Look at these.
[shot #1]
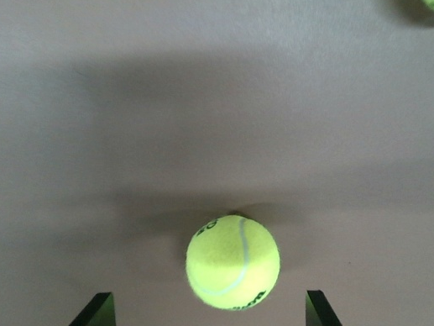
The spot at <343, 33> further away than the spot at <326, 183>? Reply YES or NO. NO.
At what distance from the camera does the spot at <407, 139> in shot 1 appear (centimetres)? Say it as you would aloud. Twenty-three centimetres.
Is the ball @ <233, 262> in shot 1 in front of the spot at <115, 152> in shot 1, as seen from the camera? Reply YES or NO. YES.
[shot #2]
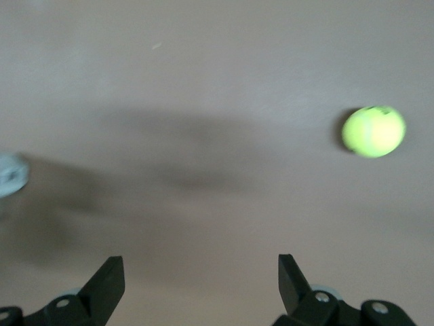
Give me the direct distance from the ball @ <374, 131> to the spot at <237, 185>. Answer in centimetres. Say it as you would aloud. Twenty centimetres.
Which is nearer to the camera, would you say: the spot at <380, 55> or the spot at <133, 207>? The spot at <380, 55>.
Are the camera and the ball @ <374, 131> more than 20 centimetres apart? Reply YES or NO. YES.
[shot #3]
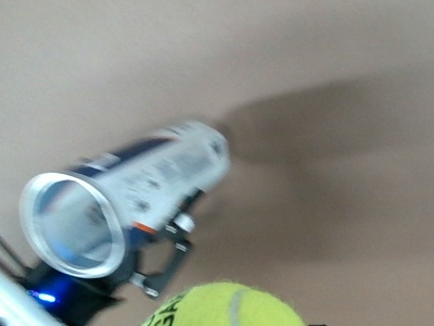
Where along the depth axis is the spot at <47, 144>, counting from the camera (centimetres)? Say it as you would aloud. Sixty-two centimetres.
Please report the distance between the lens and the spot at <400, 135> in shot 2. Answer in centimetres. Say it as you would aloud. Thirty-two centimetres.
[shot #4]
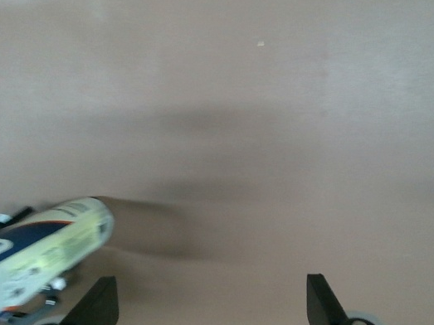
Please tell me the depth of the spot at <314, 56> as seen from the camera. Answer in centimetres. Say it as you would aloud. Thirty-seven centimetres.
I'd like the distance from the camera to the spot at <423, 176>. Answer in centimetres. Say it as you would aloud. Thirty-seven centimetres.
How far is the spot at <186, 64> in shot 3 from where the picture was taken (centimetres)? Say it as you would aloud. Forty-eight centimetres.
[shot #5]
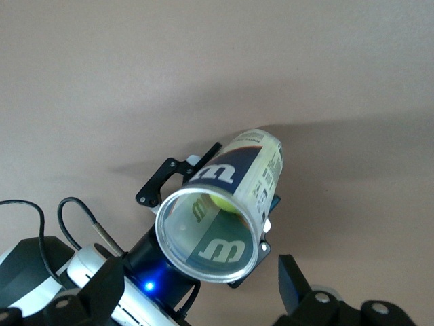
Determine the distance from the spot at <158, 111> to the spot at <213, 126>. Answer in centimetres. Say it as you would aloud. Nine centimetres.
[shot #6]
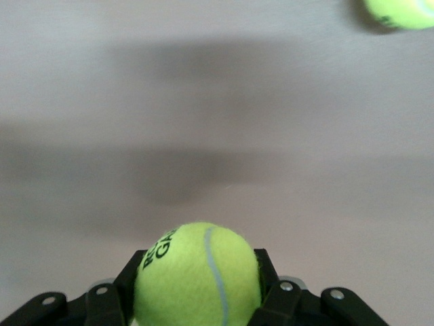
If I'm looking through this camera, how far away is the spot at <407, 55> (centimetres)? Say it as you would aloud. Twenty-one centimetres.
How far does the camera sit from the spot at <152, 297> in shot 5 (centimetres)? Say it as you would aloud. Twenty-one centimetres.
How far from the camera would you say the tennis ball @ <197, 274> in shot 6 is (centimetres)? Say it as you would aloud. Twelve centimetres.
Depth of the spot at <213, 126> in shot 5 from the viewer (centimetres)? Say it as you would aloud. Thirty-seven centimetres.
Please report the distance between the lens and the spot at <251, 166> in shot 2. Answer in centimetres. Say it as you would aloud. Forty centimetres.
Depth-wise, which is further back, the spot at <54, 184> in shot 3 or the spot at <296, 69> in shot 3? The spot at <296, 69> in shot 3.
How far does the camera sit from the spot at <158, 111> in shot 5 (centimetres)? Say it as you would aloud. Thirty-nine centimetres.
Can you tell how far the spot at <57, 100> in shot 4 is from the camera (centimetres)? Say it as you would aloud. Forty-five centimetres.
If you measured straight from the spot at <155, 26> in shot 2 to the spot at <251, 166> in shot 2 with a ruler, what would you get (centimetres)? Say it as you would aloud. Twenty-five centimetres.
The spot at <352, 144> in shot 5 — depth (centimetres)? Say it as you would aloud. Thirty-two centimetres.
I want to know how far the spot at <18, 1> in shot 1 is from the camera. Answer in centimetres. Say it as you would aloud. Twenty-two centimetres.
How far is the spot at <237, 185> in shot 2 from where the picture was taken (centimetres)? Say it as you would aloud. Forty-one centimetres.
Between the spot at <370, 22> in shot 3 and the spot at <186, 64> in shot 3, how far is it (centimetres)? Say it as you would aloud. Twenty centimetres.
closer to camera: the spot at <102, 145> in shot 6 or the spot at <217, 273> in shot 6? The spot at <217, 273> in shot 6.
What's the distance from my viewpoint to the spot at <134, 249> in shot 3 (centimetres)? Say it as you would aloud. Thirty-two centimetres.
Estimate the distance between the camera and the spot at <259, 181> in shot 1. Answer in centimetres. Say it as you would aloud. Twenty-five centimetres.
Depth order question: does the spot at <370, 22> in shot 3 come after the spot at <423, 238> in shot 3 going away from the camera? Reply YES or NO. NO.
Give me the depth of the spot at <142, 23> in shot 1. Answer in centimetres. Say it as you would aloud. Twenty-two centimetres.
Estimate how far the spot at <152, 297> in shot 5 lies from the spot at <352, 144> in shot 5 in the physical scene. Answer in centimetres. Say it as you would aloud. Twenty-eight centimetres.
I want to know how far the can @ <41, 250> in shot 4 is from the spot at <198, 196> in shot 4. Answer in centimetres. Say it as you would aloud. Nineteen centimetres.
